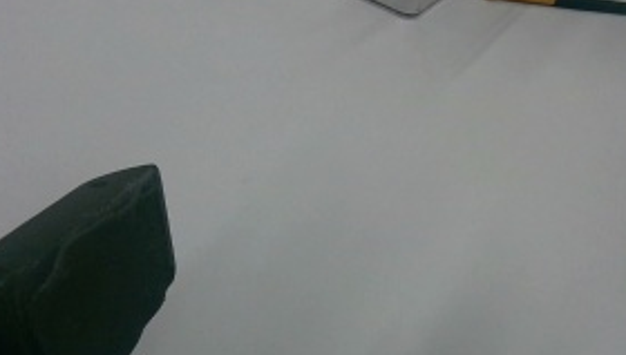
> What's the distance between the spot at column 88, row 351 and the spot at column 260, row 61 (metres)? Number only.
0.211
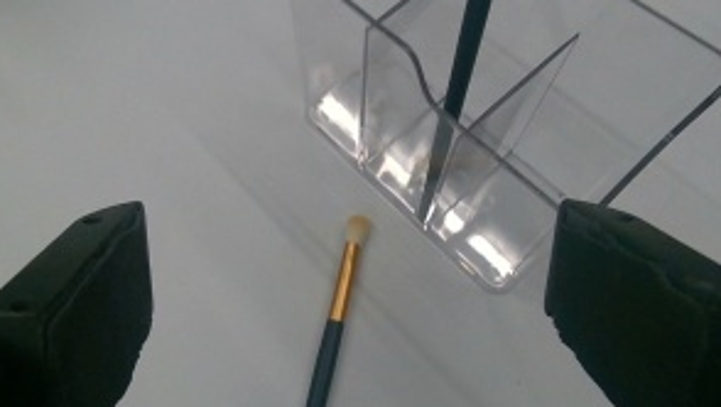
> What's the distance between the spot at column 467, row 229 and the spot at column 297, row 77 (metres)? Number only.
0.125
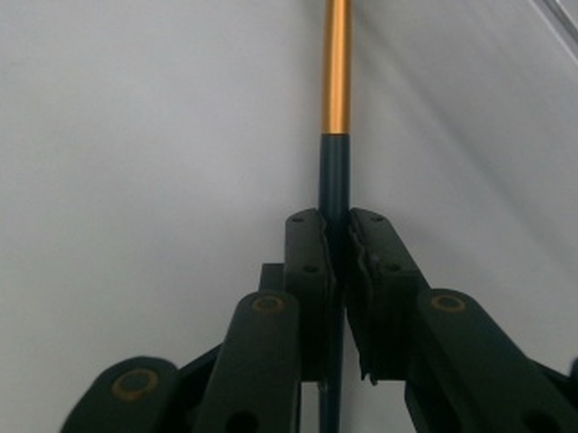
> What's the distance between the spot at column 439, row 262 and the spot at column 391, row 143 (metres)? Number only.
0.039
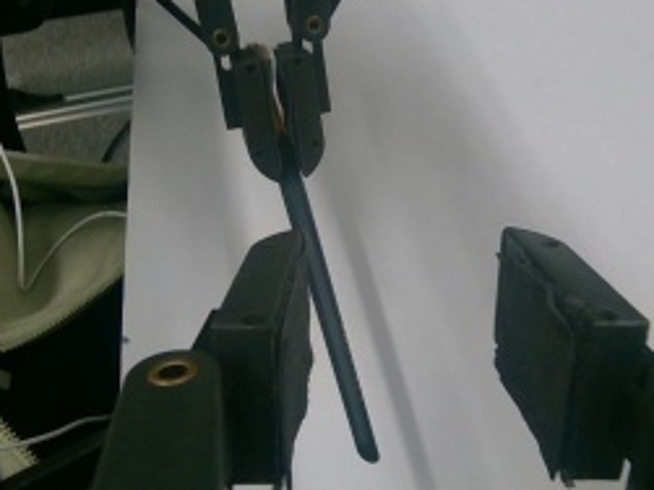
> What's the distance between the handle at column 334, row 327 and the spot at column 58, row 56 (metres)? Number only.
1.558
